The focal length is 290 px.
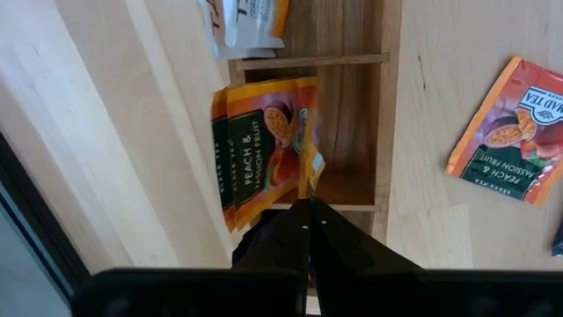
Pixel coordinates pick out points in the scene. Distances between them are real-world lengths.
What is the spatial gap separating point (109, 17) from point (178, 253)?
0.609 ft

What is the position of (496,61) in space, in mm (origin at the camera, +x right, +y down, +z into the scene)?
(122, -57, 161)

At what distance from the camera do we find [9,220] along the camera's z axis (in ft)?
0.765

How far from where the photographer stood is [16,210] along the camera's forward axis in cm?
22.8

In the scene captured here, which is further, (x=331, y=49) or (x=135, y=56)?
(x=135, y=56)

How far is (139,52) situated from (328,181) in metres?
0.152

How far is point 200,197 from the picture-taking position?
223 millimetres

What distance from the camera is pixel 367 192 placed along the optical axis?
16.7 centimetres

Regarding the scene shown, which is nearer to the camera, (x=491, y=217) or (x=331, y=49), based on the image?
(x=331, y=49)

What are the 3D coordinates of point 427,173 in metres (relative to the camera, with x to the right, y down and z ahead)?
(0.097, 0.009, 0.191)

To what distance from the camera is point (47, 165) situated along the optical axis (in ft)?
0.757

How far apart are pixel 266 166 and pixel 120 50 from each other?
13.5 centimetres

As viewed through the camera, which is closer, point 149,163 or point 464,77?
point 464,77

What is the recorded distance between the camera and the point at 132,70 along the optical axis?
0.634 ft

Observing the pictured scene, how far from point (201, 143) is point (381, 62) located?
0.134 meters

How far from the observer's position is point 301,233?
7.3 cm

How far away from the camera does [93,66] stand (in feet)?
0.643

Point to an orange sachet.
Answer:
(310,163)
